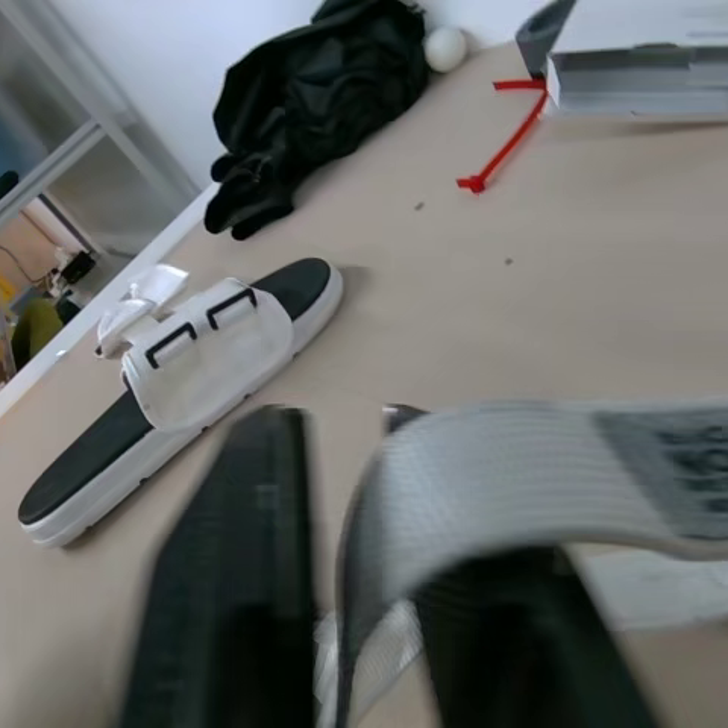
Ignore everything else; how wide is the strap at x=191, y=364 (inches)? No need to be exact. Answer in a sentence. The true width of the strap at x=191, y=364 is 3 inches.
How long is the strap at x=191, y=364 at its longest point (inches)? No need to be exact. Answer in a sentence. The estimated length of the strap at x=191, y=364 is 4 inches.
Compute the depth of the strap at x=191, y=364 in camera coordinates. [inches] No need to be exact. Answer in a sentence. From the lens, the strap at x=191, y=364 is about 14 inches away.
